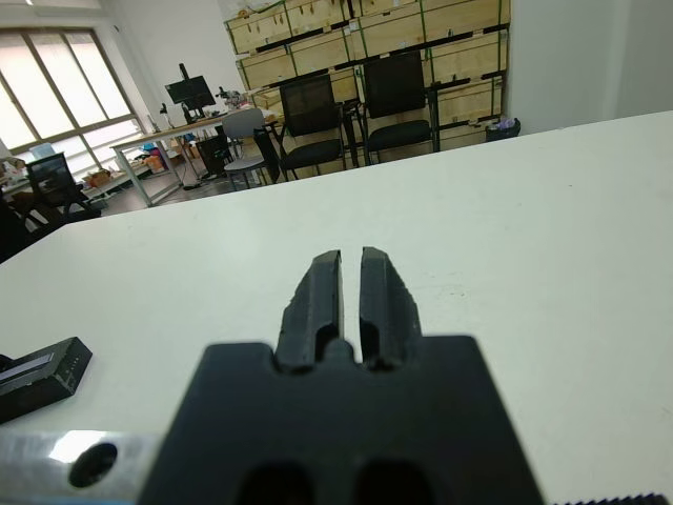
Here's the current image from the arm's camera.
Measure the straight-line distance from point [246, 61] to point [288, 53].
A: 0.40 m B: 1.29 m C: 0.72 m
A
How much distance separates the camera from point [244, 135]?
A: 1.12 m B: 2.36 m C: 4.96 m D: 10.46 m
B
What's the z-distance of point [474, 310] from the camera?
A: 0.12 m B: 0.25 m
B
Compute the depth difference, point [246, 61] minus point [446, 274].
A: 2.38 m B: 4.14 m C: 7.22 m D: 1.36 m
A
